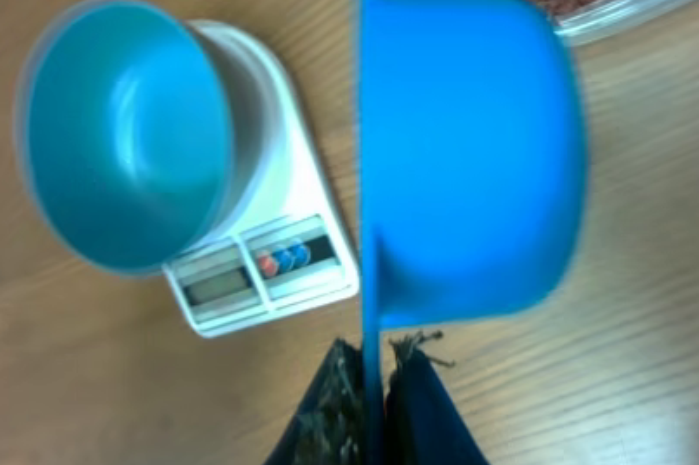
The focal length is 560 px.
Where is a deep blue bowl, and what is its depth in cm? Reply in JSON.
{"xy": [125, 136], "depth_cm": 41.2}
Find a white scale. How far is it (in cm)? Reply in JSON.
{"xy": [267, 268], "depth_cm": 40.9}
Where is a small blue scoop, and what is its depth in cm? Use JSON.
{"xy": [472, 137], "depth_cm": 10.4}
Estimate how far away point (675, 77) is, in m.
0.324
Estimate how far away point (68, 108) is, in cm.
38.4
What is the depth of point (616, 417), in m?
0.349
